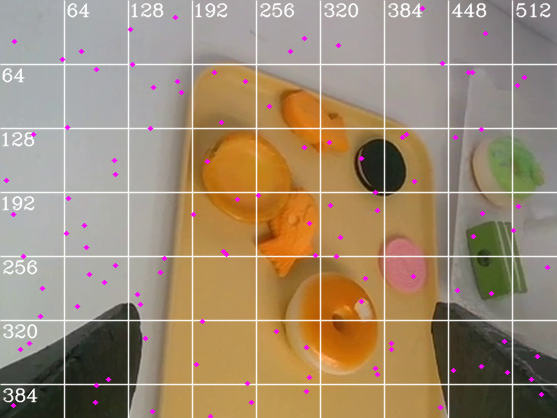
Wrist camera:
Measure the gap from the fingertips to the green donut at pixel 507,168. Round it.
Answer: around 17 inches
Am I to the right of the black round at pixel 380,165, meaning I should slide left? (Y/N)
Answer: N
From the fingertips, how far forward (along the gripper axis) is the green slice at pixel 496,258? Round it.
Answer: around 9 inches
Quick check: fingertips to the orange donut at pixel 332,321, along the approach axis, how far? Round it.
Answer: around 5 inches
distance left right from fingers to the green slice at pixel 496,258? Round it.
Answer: 7 inches to the right
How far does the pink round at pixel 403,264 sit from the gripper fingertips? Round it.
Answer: around 12 inches
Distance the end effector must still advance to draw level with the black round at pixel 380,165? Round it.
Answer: around 10 inches
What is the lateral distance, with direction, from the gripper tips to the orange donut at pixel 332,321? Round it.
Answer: 1 inch to the right
